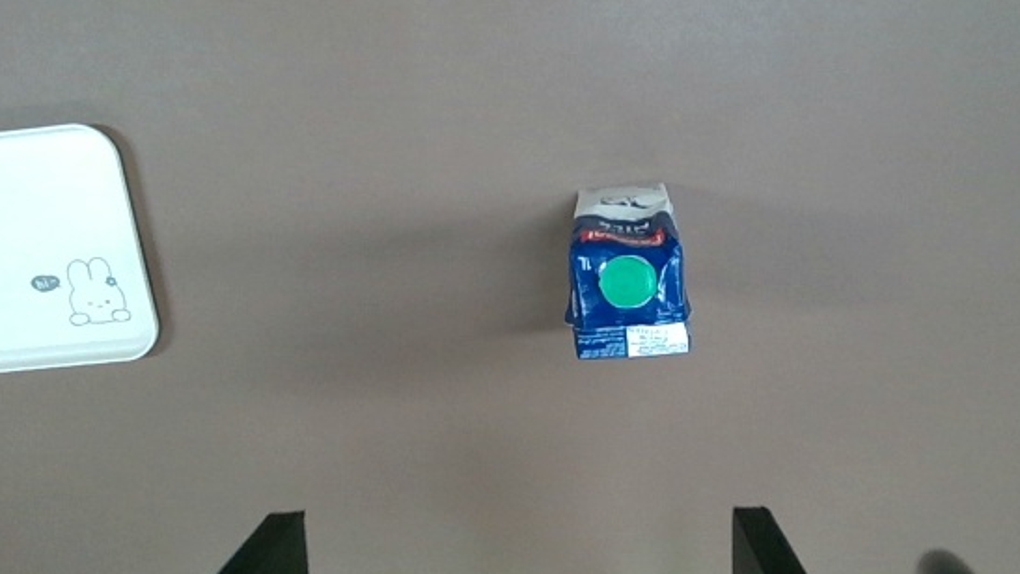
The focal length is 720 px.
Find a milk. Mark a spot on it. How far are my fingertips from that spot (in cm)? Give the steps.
Where the fingertips would meet: pixel (519, 520), depth ≈ 16.4 cm
Milk: pixel (629, 278), depth ≈ 44.4 cm
Ahead = object depth - fingertip depth = 44.4 - 16.4 = 28.0 cm
Right of the fingertips ≈ 4.9 cm
Down from the fingertips ≈ -4.7 cm
Straight-line distance = √(ahead² + right² + down²) = √(28.0² + 4.9² + (-4.7)²) = 28.8 cm
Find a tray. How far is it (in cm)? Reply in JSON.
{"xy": [51, 256], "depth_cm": 66.1}
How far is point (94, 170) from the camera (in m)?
0.640
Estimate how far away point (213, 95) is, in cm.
62.8
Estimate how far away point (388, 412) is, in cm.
69.0
